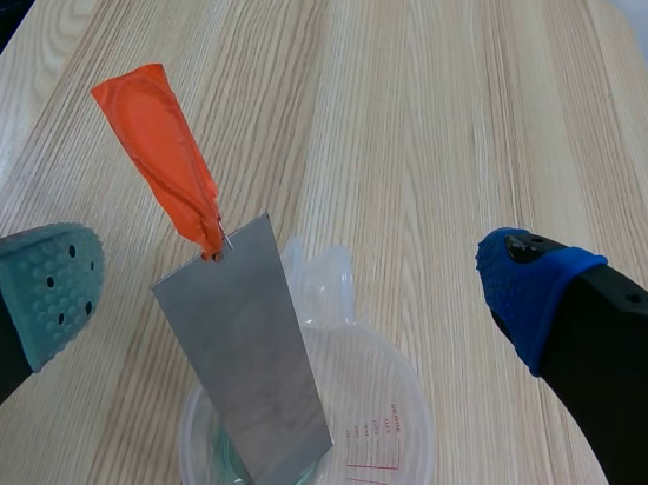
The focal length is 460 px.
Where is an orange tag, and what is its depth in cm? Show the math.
Location: (140, 106)
Opposite edges: (124, 76), (222, 241)
Size in pixels = √((222 − 124)² + (241 − 76)²) = 192 px
Physical size ≈ 5.3 cm
Depth = focal length × physical size / size in pixels = 460 × 5.3 / 192 = 12.7 cm
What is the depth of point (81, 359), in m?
0.23
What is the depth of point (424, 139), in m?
0.37
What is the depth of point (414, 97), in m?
0.39
